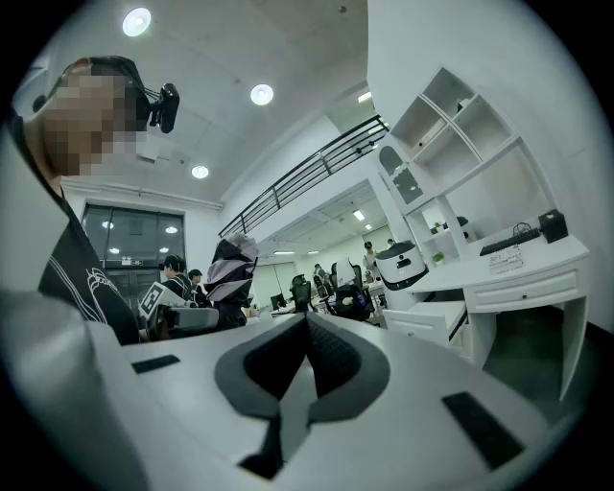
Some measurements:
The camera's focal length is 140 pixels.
**Question:** the spot at (234, 291) further than 8 cm from cam
Return a boolean.
**Answer:** True

**Question:** The spot at (234, 291) to the spot at (298, 302), how far?
**Answer:** Roughly 224 cm

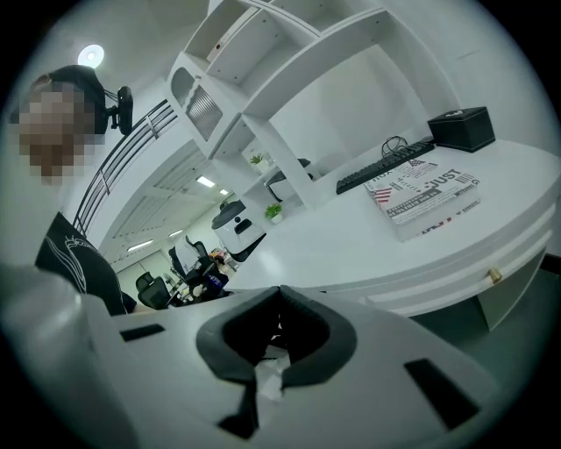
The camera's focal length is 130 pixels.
**Question:** the spot at (280, 189) further than 200 cm from cam
Return a boolean.
**Answer:** False

**Question:** The spot at (379, 232) to the spot at (337, 278), how far?
**Answer:** Roughly 12 cm

